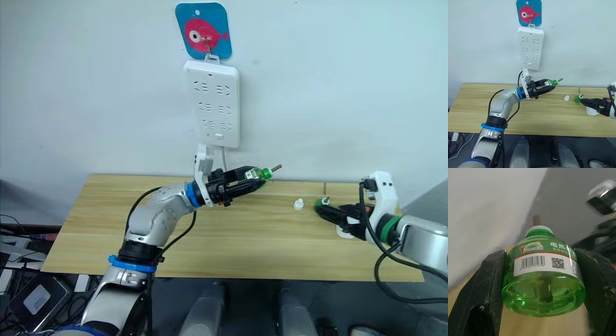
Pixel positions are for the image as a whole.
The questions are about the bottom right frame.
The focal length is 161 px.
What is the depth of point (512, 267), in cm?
7.9
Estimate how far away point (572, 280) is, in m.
0.07
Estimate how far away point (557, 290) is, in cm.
7.8
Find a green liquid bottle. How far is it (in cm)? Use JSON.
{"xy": [542, 273], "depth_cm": 7.1}
